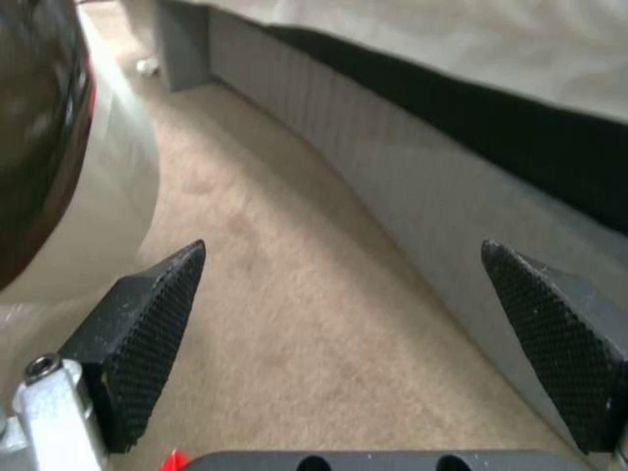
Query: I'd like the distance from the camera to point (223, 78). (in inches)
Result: approximately 33.4 inches
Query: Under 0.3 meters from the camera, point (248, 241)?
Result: no
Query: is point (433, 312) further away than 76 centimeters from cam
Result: no
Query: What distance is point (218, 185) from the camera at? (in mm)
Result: approximately 615 millimeters
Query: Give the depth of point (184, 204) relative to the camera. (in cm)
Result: approximately 57.1 centimeters
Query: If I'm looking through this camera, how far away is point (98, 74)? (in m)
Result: approximately 0.178 meters
